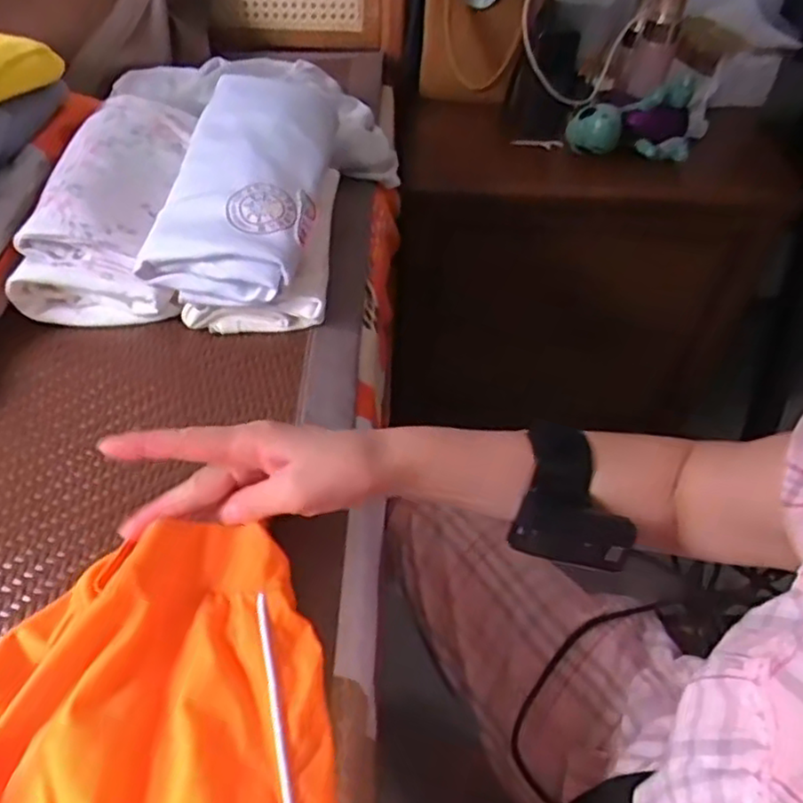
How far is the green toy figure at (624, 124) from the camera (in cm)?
81.8
